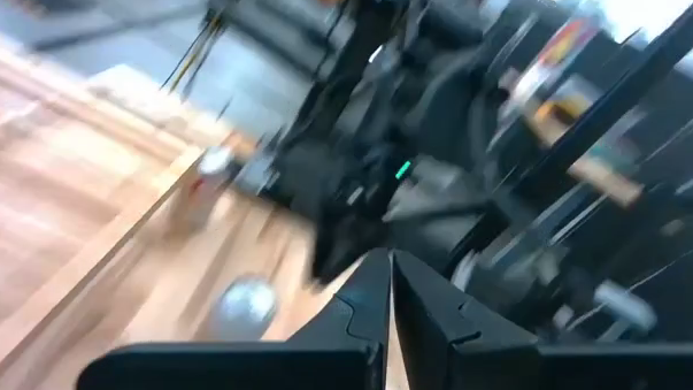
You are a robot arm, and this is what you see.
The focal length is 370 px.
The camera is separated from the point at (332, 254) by 336 mm.
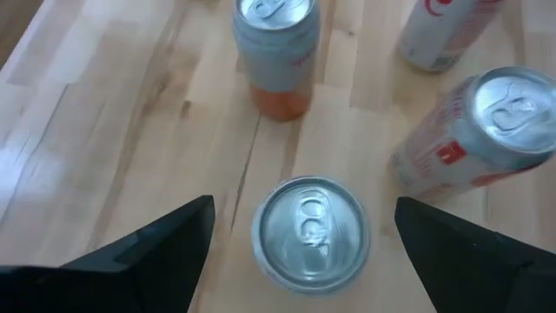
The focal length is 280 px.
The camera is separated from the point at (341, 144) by 279 mm.
